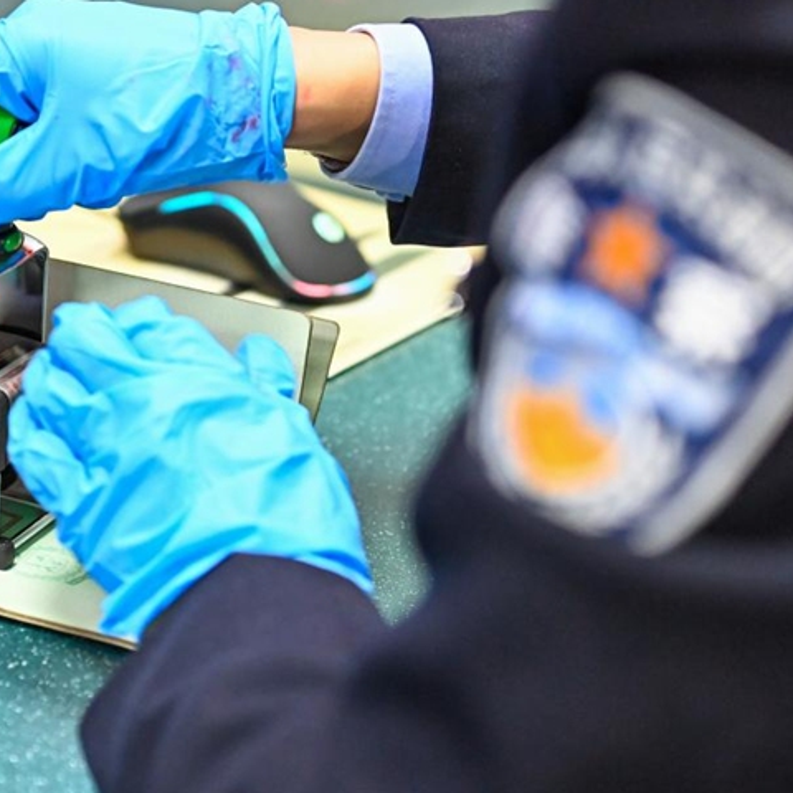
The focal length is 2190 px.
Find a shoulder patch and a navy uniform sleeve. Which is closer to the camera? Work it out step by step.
Shoulder patch: at (658, 314), depth ~ 52.1 cm
Navy uniform sleeve: at (461, 124), depth ~ 90.1 cm
Depths: 52.1 < 90.1
Answer: shoulder patch
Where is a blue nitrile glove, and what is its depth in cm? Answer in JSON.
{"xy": [175, 456], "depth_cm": 66.8}
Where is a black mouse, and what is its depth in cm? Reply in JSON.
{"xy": [251, 238], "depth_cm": 98.5}
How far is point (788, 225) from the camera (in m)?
0.515
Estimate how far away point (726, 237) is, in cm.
51.7
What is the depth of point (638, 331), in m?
0.523
